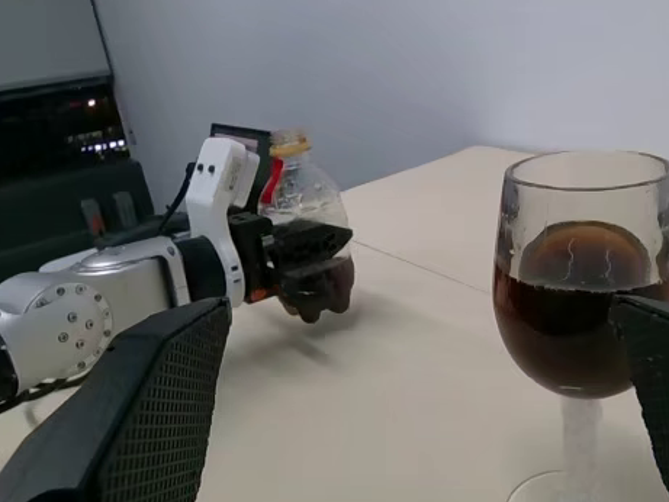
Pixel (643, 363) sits 90 mm from the camera.
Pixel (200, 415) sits 87 mm from the camera.
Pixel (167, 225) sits 421 mm from the camera.
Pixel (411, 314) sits 481 mm from the camera.
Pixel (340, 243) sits 454 mm from the camera.
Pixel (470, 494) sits 300 mm from the camera.
